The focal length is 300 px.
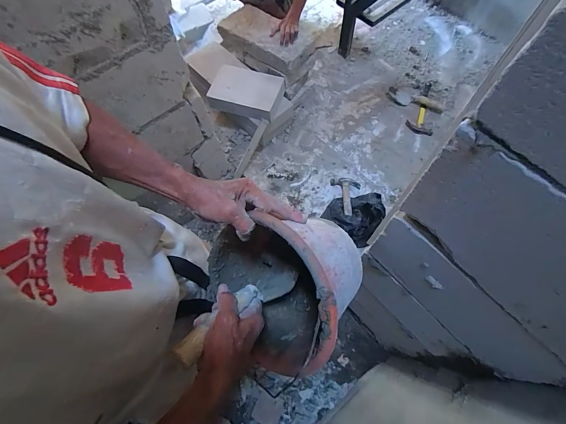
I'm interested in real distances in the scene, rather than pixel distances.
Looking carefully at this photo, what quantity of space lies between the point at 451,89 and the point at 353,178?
0.798m

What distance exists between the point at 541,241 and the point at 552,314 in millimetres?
111

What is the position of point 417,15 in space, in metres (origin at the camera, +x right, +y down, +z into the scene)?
(0.835, -1.224, 1.848)

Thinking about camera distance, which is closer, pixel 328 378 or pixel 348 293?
pixel 348 293

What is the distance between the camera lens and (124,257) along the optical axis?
1.003ft

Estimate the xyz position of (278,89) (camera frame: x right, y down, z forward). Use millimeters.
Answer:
(-20, -565, 1373)

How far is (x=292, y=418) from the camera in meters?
1.126

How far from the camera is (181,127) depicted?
3.375 feet

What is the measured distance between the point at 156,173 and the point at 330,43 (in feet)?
5.729

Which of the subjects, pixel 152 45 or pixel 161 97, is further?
pixel 161 97

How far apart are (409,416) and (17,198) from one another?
80.5 centimetres

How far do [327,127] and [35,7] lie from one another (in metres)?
1.202

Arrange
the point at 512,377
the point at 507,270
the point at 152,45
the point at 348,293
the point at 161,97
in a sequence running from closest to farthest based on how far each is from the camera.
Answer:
the point at 507,270, the point at 348,293, the point at 512,377, the point at 152,45, the point at 161,97

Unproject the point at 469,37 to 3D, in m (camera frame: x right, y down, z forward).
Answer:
(1.130, -1.058, 1.805)

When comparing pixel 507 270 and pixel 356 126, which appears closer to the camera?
pixel 507 270

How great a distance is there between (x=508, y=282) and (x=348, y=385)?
40.56 inches

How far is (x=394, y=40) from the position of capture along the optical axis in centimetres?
176.4

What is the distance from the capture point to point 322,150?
149.3 cm

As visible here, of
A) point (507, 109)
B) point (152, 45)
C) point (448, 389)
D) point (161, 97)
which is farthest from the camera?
point (161, 97)

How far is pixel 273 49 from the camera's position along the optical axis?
1.310 metres

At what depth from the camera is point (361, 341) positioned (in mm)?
1199

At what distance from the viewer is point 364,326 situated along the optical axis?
1.177 m

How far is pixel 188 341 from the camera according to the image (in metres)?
0.366
